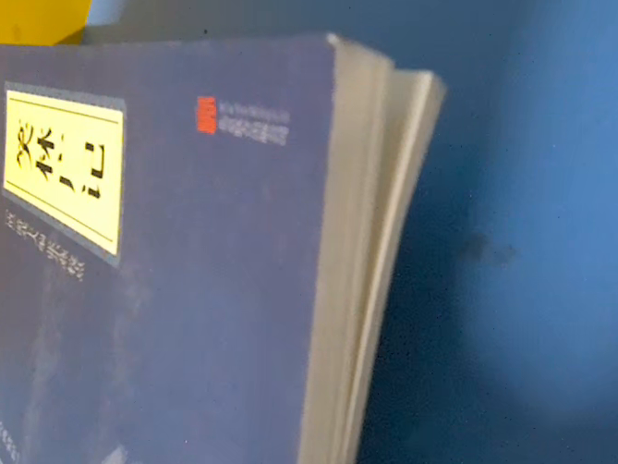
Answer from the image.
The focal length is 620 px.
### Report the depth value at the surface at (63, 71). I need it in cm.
About 17.3 cm.

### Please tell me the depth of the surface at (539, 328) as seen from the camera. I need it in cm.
Around 9.4 cm.

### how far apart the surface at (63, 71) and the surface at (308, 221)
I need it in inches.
Just about 4.7 in.

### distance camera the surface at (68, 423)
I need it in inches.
Looks like 6.0 in.

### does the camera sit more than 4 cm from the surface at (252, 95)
yep

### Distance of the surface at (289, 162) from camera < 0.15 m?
yep

